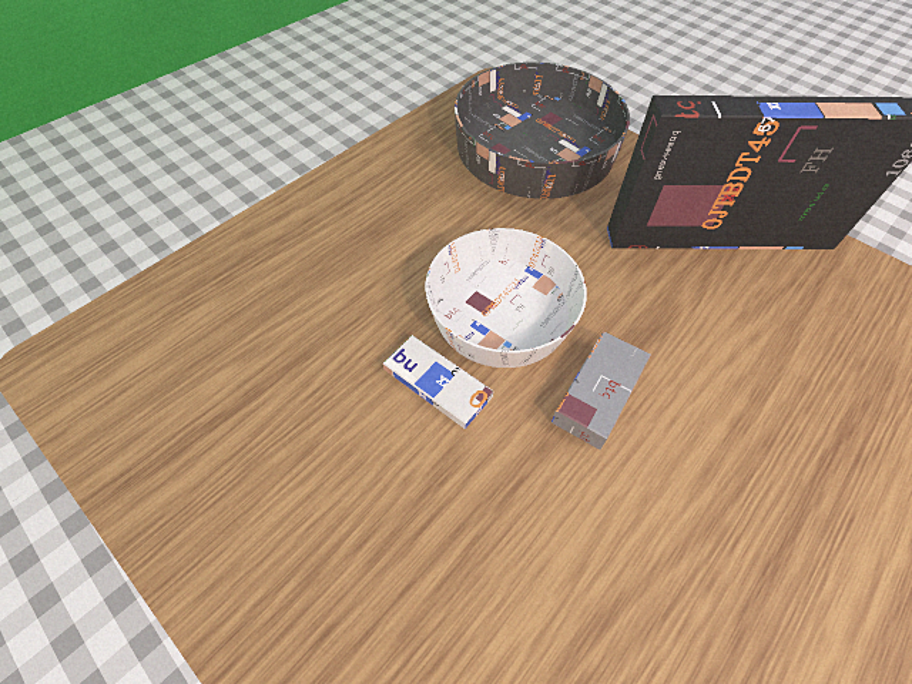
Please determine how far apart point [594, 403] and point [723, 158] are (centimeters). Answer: 16.0
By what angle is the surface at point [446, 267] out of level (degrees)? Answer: 77
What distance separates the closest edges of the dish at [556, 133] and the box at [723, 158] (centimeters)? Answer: 3.7
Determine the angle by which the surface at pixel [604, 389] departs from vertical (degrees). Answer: 90
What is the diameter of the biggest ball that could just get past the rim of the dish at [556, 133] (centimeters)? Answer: 12.8
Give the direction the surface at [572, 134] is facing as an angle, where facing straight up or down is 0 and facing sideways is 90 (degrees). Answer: 0
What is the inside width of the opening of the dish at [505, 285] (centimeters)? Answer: 9.2
